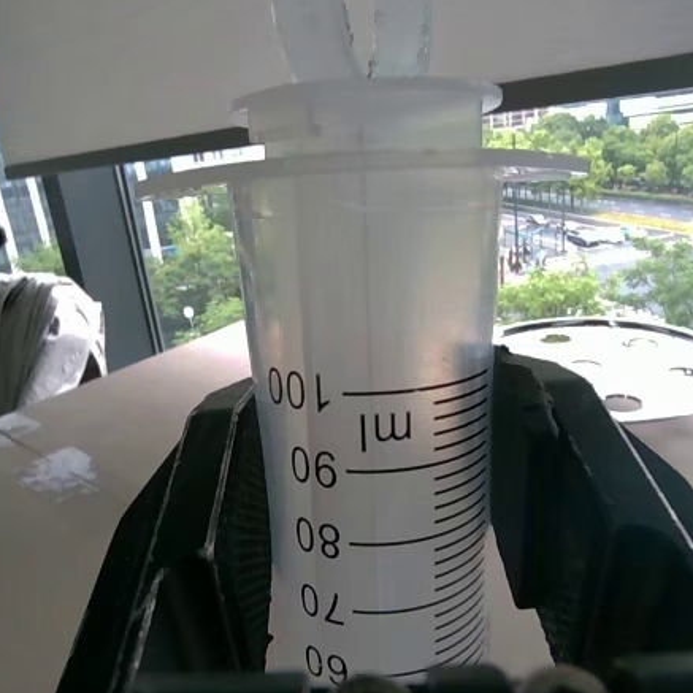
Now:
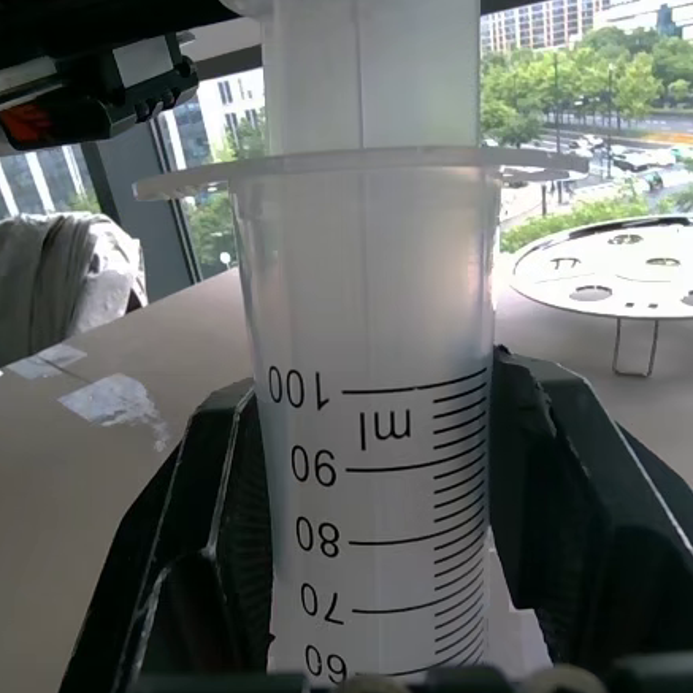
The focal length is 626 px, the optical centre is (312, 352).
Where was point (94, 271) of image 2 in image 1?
[53, 334]
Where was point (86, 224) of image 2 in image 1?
[49, 286]
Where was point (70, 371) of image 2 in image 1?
[23, 443]
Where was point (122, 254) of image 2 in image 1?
[83, 317]
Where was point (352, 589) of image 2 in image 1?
moved
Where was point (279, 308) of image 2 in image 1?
moved
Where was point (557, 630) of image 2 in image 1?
on the gripper
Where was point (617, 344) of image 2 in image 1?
hidden
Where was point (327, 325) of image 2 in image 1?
moved
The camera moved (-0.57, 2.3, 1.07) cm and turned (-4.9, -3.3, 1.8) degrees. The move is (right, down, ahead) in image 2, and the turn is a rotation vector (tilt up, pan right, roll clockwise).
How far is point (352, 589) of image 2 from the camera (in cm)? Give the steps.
Match in image 1: it moved, so can't triangulate
Depth ≈ 8.5 cm
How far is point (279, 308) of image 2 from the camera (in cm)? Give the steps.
Match in image 1: it moved, so can't triangulate
Depth ≈ 7.9 cm
